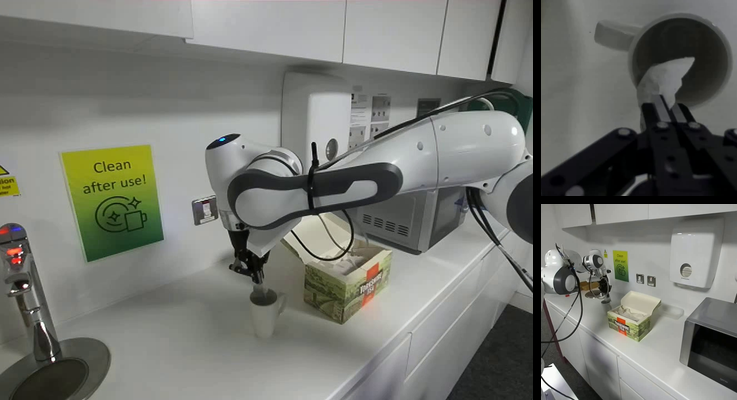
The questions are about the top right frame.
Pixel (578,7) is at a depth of 30.8 centimeters.
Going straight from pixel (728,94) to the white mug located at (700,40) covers 6.9 centimeters.
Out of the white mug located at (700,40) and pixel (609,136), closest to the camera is pixel (609,136).
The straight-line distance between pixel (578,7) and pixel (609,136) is 22.8 centimeters.
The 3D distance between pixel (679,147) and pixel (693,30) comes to 21.1 centimeters.
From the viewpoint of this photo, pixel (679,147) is 10.9 centimeters away.
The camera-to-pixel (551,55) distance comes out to 33.5 centimeters.
